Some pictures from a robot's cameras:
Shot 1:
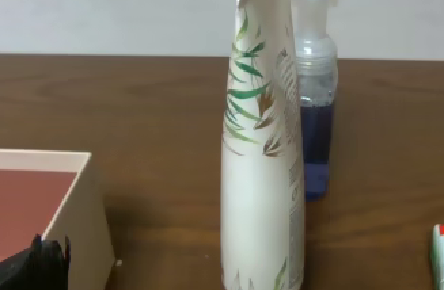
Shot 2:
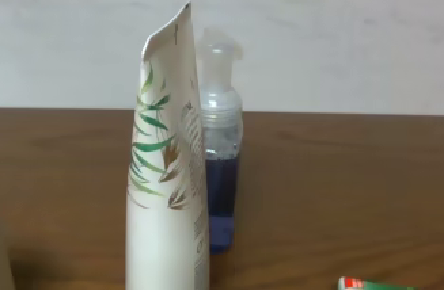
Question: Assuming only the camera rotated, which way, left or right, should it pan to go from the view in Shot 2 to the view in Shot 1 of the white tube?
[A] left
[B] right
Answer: [A]

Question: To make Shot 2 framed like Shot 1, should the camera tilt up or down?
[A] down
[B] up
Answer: [A]

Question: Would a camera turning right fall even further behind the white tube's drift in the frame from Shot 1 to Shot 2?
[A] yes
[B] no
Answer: [A]

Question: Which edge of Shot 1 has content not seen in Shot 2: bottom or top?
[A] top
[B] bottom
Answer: [B]

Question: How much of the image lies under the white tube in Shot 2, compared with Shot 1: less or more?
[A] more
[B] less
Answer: [B]

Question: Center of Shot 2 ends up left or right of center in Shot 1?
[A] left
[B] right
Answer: [B]

